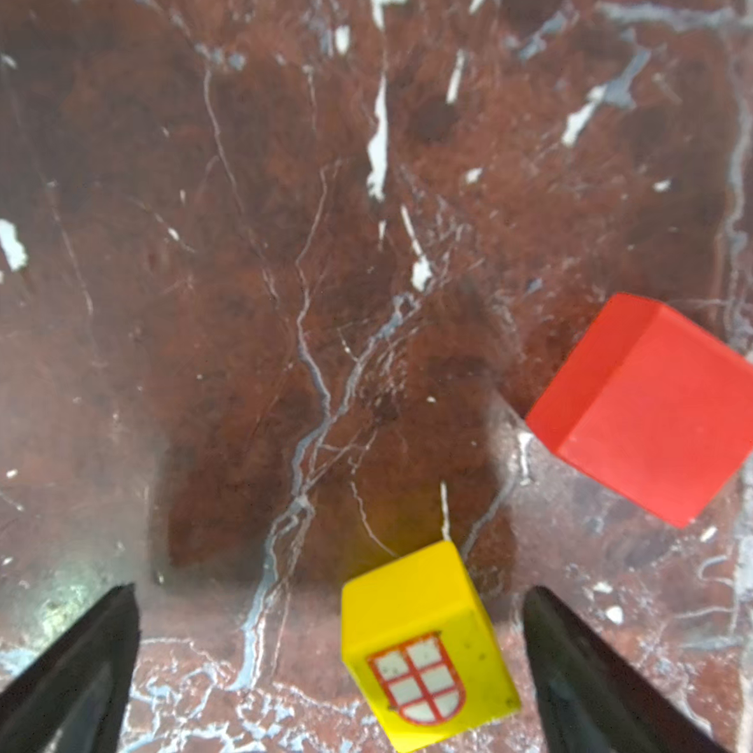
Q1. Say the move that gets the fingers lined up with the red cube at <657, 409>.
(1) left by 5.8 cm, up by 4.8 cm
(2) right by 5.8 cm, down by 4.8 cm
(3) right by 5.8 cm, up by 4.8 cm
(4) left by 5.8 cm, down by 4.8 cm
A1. (3)

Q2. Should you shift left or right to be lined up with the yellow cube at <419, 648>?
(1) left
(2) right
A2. (2)

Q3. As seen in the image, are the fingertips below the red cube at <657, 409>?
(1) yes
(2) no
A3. (1)

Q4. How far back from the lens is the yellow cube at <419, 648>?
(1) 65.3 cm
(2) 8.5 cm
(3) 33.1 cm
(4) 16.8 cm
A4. (2)

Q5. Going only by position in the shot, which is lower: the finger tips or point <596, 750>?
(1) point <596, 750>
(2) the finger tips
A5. (1)

